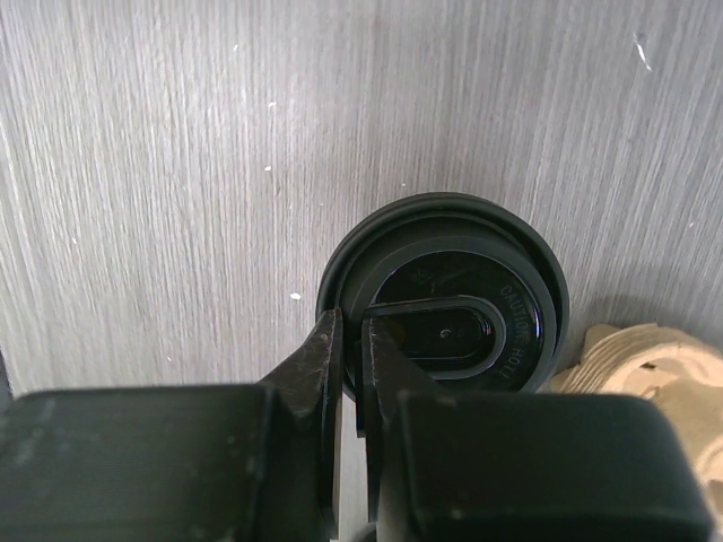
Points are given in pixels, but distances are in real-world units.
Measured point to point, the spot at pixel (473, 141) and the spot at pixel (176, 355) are 23.2 centimetres apart.
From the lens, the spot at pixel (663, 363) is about 24.5 centimetres away.
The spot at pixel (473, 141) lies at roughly 25.2 centimetres from the camera.
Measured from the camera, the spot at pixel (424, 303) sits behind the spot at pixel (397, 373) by 5.0 centimetres.
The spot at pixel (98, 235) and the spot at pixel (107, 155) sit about 4.9 centimetres from each other.
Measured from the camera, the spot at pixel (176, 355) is 29.3 centimetres away.
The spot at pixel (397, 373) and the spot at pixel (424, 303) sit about 5.2 centimetres from each other.
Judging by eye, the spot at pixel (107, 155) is 24.6 centimetres from the camera.
